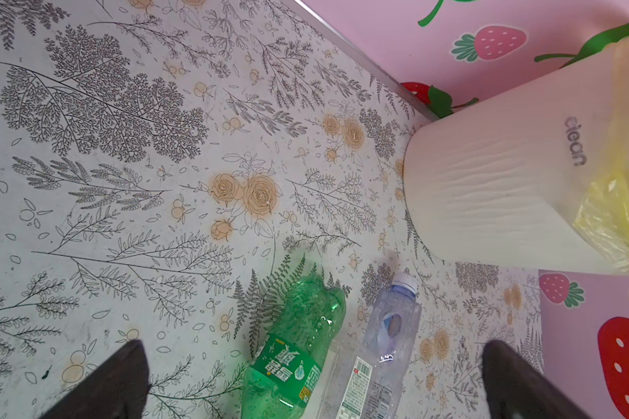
relative to the green-white label located at (282, 360), is the white cap located at (405, 280) left or right in the picture?
right
Looking at the green-white label located at (282, 360), would the white cap located at (405, 280) have to come closer to the camera or go farther from it to end up there?
closer
camera frame: the location of the green-white label located at (282, 360) relative to the white label located at (350, 410), as left/right, up/down, forward/back distances? Give it in m.
0.062 to the left, then 0.058 up, then 0.027 back
